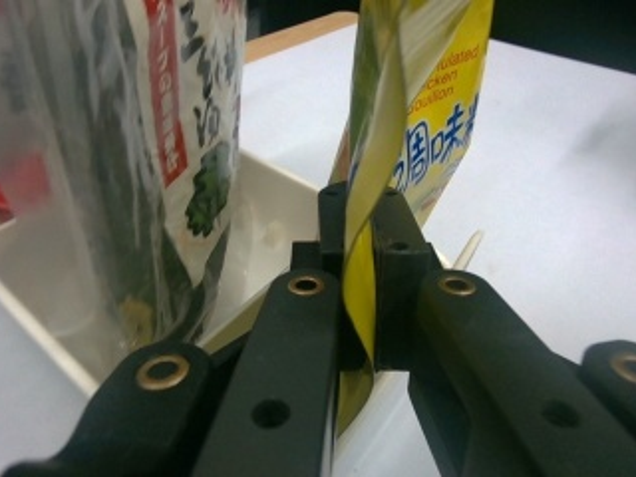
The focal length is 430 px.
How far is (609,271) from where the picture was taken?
0.875 feet

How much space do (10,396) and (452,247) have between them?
249mm

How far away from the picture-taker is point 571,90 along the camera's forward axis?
1.504 ft

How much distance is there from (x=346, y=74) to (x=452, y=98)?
37.0 cm

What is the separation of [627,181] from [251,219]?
30.2cm

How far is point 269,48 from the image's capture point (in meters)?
0.557

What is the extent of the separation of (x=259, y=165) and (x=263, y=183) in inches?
0.41

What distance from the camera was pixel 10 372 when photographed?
0.680ft

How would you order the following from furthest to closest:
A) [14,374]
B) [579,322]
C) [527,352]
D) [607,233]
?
[607,233]
[579,322]
[14,374]
[527,352]

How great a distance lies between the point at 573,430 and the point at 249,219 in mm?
233

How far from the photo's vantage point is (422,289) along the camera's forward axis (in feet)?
0.254

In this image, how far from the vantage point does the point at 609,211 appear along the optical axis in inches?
12.22

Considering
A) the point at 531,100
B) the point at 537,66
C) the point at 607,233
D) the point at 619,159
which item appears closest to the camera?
the point at 607,233

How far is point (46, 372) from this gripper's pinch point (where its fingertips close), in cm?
18.3

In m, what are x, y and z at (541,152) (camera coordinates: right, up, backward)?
(0.192, 0.074, -0.364)

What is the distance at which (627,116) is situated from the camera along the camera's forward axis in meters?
0.421

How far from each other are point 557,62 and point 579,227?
32.5 centimetres

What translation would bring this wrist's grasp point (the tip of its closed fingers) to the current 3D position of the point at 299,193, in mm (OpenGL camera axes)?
(-18, 20, -127)

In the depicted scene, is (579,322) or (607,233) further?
(607,233)

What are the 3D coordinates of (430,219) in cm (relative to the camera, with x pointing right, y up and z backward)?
(7.8, 1.3, -29.6)

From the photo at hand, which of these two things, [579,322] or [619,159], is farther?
[619,159]

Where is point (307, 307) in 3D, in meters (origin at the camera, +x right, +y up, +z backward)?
(-0.002, -0.011, -0.072)

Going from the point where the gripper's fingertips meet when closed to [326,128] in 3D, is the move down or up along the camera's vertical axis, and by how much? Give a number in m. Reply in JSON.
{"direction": "up", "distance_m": 0.093}

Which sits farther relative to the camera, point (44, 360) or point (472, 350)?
point (44, 360)

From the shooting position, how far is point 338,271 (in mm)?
89

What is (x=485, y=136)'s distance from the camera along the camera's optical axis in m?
0.381

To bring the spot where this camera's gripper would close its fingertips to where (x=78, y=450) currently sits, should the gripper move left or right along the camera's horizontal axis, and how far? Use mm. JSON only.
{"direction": "left", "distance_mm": 35}
